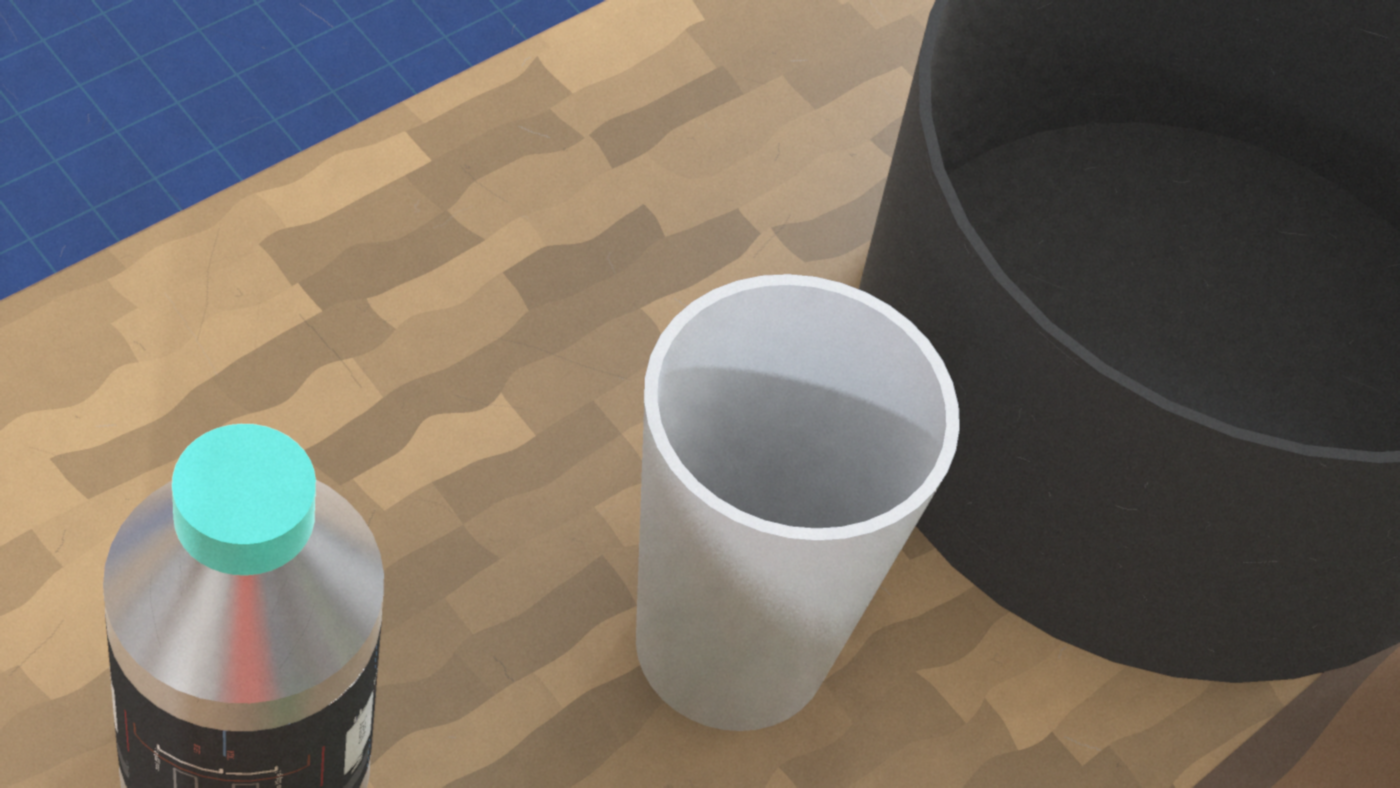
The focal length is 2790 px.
Check whether the distance from the camera to the bottle seen at <244, 624> is below 100 cm.
a. No
b. Yes

b

How much distance separates the camera from the cup seen at <787, 449>?
a. 45.5 cm
b. 110.2 cm
c. 70.8 cm

c

What depth would a depth sensor at the camera report for the point at <890, 137>?
a. 130.5 cm
b. 84.2 cm

b

hey which is further back, the point at <1227, 63> or the point at <833, 447>
a. the point at <1227, 63>
b. the point at <833, 447>

a

